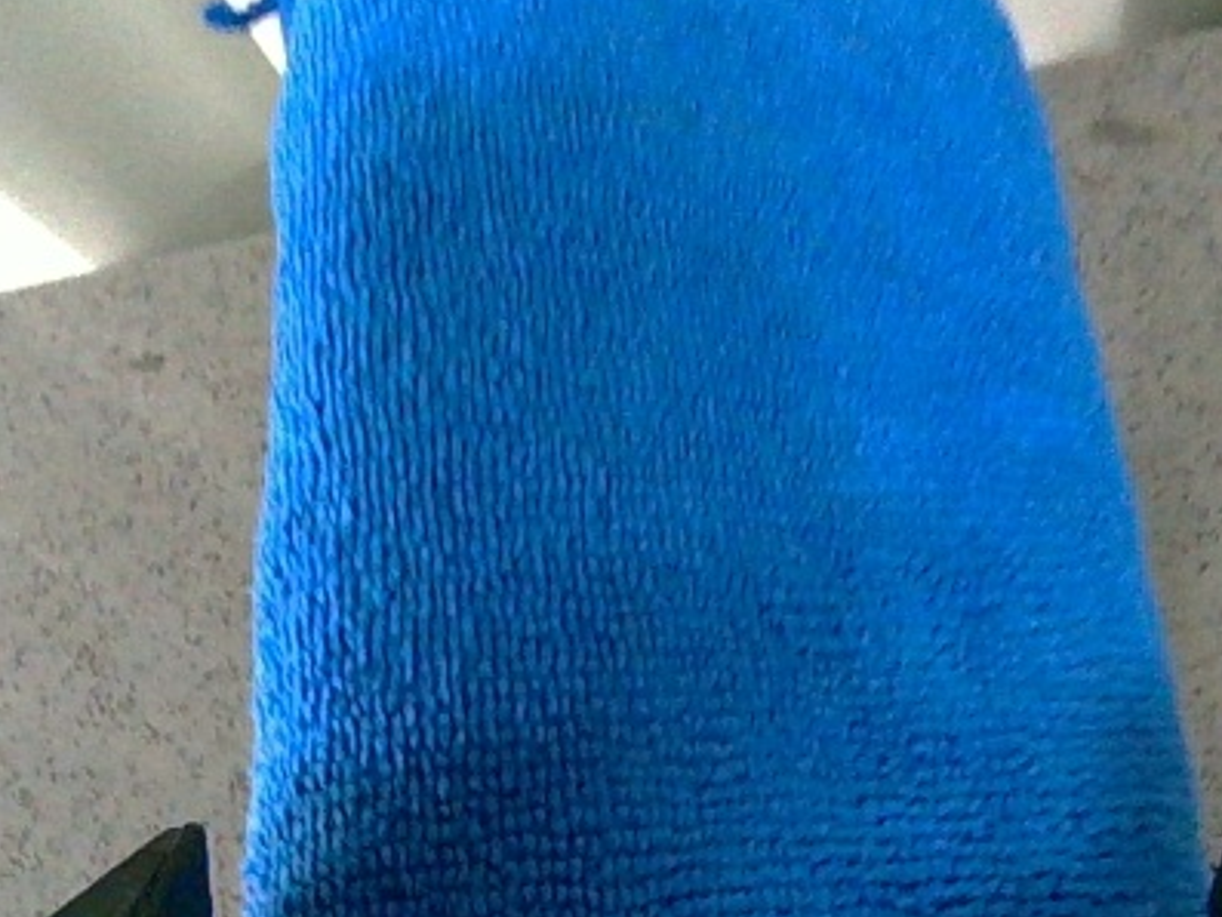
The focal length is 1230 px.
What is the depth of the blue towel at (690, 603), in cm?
13.1
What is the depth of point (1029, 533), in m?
0.13
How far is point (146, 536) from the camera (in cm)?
35.7
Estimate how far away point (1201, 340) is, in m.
0.28
